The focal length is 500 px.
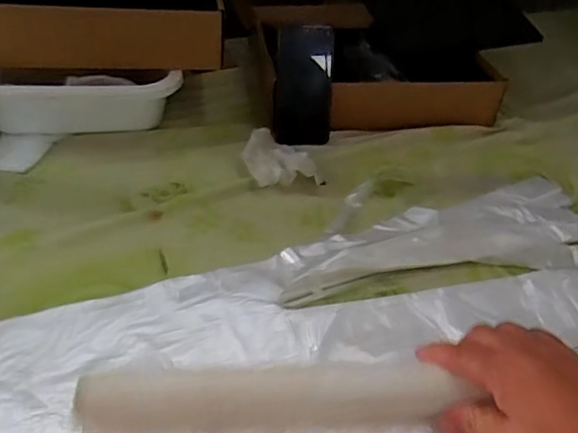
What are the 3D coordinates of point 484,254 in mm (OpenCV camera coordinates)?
(220, 43, 568)

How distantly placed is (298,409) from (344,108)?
1.696 feet

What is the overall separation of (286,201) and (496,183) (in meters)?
0.298

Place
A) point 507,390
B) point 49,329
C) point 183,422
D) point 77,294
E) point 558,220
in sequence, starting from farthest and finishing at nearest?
point 558,220 → point 77,294 → point 49,329 → point 183,422 → point 507,390

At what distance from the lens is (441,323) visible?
1.561 ft

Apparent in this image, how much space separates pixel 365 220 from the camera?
0.606 m

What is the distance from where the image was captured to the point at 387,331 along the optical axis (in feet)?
1.528

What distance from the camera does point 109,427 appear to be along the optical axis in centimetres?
37.3

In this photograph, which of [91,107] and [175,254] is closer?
[175,254]

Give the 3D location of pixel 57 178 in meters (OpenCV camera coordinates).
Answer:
(-0.286, -0.047, 0.624)

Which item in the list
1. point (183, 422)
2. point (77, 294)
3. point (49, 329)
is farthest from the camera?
point (77, 294)

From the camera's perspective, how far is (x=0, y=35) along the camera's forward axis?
2.084ft

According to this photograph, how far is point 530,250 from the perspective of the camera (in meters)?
0.573

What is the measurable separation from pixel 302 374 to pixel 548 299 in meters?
0.262

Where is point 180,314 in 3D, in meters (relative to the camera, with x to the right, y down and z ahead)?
(-0.100, 0.091, 0.464)

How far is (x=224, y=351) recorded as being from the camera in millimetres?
438

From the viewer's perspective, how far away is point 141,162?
67.1cm

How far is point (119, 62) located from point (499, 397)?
61.3 centimetres

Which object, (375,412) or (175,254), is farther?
(175,254)

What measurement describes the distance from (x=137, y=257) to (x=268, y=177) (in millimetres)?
189

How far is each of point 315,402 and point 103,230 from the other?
1.010 feet

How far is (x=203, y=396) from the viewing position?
1.318ft
